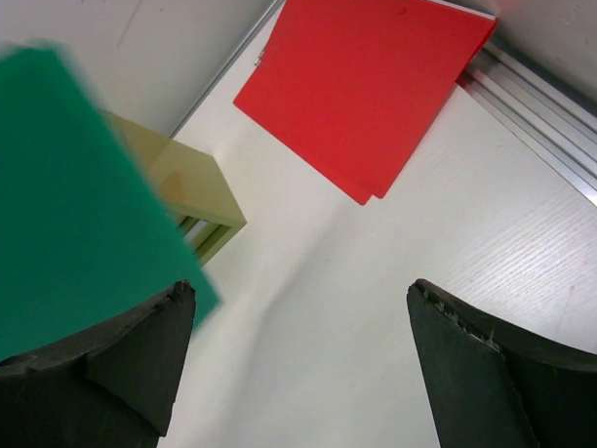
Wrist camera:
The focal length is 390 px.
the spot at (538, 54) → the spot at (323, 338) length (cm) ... 38
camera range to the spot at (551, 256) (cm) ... 34
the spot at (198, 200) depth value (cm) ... 51
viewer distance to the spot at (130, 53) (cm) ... 65
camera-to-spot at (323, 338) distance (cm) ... 46
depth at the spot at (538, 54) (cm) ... 38
